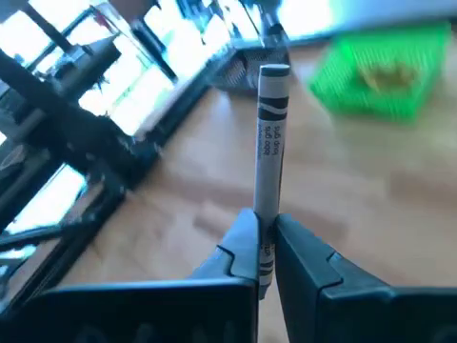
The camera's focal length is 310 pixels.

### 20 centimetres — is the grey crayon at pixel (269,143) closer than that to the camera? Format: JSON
{"value": true}

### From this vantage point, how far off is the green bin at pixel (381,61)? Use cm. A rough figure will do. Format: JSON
{"value_cm": 43}

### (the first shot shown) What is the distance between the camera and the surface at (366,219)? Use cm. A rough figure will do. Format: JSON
{"value_cm": 33}

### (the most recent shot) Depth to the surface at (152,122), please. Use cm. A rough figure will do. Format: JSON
{"value_cm": 79}

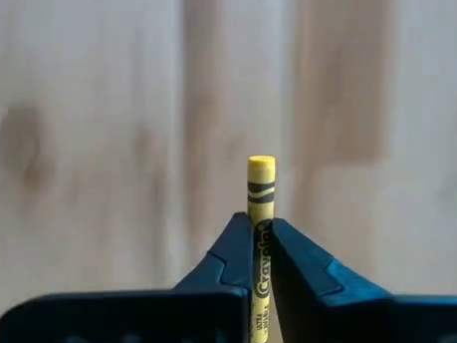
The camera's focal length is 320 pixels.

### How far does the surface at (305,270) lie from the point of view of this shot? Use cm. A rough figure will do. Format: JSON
{"value_cm": 7}

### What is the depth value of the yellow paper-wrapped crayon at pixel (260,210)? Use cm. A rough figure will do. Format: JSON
{"value_cm": 10}

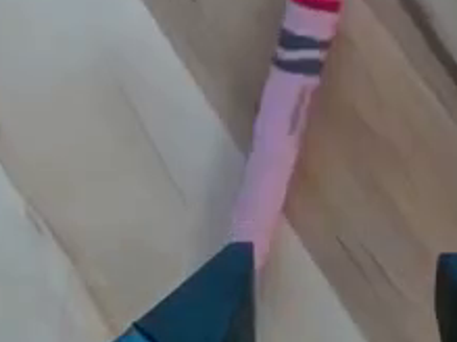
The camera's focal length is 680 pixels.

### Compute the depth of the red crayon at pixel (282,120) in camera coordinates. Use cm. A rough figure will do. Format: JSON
{"value_cm": 12}

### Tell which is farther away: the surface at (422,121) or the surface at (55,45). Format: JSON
{"value": "surface at (55,45)"}

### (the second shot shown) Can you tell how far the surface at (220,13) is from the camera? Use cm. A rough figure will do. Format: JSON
{"value_cm": 13}

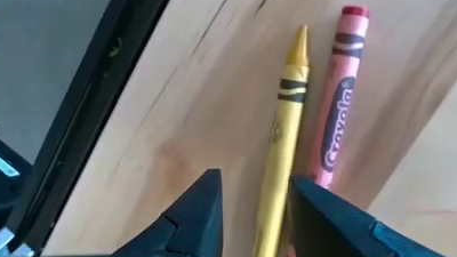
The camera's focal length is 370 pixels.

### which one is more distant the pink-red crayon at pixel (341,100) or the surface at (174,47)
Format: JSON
{"value": "surface at (174,47)"}

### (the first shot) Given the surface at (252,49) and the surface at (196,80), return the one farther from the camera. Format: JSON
{"value": "surface at (196,80)"}

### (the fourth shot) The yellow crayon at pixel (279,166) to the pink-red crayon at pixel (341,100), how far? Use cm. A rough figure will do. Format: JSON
{"value_cm": 3}

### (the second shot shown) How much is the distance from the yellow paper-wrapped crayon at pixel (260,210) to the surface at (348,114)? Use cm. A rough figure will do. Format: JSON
{"value_cm": 7}

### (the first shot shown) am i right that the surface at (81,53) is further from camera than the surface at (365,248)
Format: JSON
{"value": true}

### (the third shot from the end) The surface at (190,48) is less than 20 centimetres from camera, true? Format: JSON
{"value": true}

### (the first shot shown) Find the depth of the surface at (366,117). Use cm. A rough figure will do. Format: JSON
{"value_cm": 41}

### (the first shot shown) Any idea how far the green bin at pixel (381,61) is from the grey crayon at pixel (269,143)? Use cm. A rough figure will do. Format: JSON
{"value_cm": 43}

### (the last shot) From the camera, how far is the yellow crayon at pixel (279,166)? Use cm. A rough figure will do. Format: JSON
{"value_cm": 12}

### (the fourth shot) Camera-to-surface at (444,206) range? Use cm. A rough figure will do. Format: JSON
{"value_cm": 11}

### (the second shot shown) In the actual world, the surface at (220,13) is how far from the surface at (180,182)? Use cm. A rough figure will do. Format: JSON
{"value_cm": 7}

